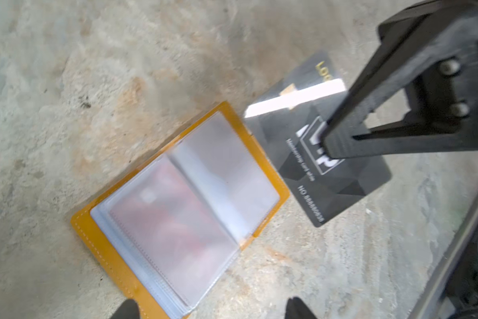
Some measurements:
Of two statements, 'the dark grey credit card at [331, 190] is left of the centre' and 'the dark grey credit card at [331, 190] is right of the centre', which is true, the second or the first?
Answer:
the second
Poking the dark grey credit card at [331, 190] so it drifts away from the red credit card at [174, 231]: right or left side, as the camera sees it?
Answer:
left
